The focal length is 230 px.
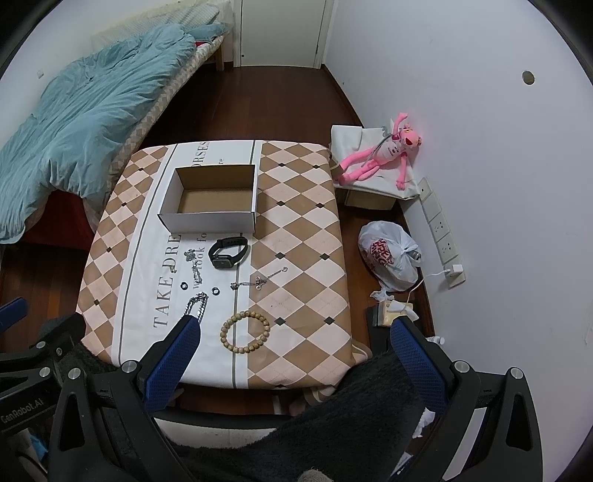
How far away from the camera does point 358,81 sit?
47.15 inches

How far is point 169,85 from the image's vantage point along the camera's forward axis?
728 millimetres

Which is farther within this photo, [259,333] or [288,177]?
[288,177]

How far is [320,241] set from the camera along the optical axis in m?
0.440

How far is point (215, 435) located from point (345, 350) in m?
0.277

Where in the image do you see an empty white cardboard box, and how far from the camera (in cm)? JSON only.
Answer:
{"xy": [208, 220], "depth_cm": 38.0}

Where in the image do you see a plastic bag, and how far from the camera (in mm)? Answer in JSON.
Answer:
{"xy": [390, 255], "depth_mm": 743}

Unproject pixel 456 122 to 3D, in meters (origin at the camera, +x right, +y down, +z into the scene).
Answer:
(0.545, -0.435, 0.532)

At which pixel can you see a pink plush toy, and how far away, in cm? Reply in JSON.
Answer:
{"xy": [382, 156], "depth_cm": 86.6}

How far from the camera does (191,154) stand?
51.3 cm

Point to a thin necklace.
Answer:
[259, 282]

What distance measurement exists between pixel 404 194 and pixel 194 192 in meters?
0.801

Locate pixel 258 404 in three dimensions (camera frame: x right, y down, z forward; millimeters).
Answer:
(-123, 511, 638)

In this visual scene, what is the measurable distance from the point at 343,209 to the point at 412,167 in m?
0.377

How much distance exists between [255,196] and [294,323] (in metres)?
0.226

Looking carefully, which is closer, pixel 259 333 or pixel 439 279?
pixel 259 333

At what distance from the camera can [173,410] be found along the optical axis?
1.001 ft

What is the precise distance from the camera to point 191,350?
0.301 feet

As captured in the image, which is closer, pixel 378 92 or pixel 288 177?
pixel 288 177

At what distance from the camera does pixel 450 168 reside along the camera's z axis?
0.618 m

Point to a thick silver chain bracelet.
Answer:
(197,304)

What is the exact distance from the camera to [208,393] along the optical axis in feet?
2.070

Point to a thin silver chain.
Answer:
(194, 264)
